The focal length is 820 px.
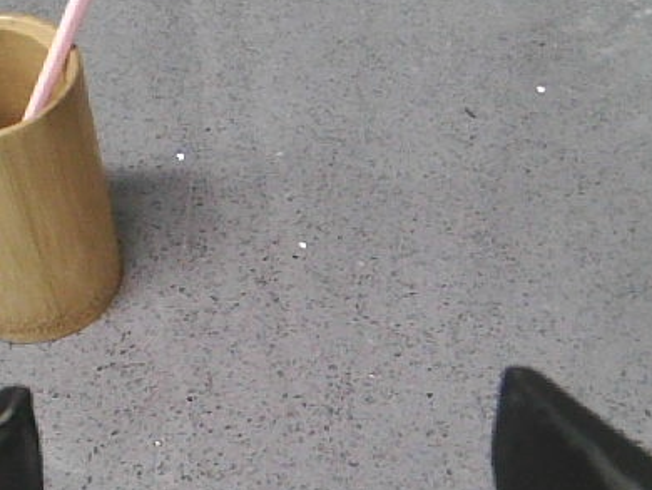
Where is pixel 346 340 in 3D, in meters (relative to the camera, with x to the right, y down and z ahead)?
(0.010, 0.045, 0.396)

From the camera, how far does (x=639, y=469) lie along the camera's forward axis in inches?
3.49

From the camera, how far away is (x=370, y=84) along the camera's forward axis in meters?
0.531

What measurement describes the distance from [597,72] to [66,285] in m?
0.372

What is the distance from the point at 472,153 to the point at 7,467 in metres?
0.422

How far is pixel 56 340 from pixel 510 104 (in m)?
0.311

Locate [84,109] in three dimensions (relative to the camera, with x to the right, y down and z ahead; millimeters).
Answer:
(-96, -54, 321)

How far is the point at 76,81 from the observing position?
310 millimetres

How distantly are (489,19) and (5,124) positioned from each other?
14.07 inches

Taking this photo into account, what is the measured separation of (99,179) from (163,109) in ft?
0.530

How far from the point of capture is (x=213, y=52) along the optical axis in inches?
21.39

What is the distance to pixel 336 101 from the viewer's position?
1.697 feet

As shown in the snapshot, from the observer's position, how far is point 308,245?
0.435m

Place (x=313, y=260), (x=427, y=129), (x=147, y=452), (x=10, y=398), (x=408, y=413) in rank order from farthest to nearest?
1. (x=427, y=129)
2. (x=313, y=260)
3. (x=408, y=413)
4. (x=147, y=452)
5. (x=10, y=398)

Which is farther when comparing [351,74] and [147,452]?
[351,74]

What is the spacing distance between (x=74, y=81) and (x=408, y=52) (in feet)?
0.975

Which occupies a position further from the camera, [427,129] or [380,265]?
[427,129]

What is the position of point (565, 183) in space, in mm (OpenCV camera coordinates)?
(135, -35, 479)

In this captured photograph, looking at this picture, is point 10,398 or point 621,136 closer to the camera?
point 10,398

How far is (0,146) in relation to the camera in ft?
0.949

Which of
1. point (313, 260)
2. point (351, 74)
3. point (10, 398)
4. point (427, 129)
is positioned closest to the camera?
point (10, 398)

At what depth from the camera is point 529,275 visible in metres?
0.431

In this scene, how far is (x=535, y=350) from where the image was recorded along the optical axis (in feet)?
1.312
